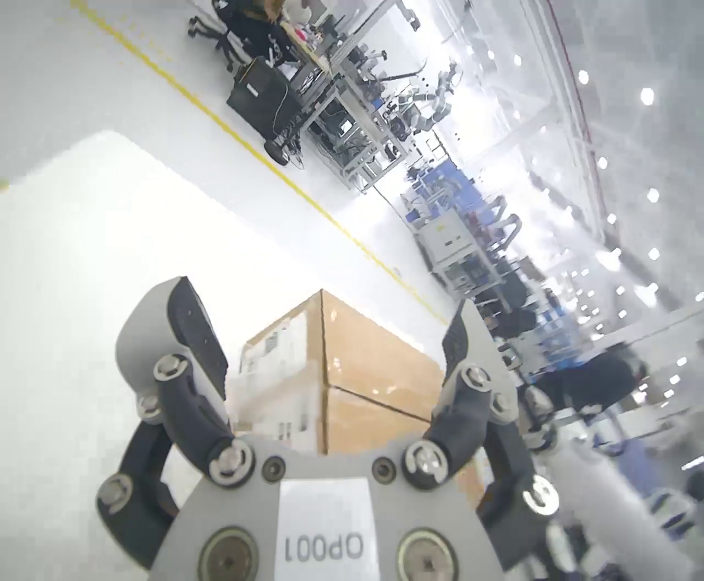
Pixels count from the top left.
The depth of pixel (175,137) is 4.8 ft.
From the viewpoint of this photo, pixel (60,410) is 0.7 ft away.
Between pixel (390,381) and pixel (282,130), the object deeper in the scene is pixel (282,130).
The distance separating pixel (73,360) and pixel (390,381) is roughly 1.1 ft.
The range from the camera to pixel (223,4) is 7.5 ft.
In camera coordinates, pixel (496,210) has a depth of 15.1 ft.
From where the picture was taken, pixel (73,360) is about 0.8 ft away.
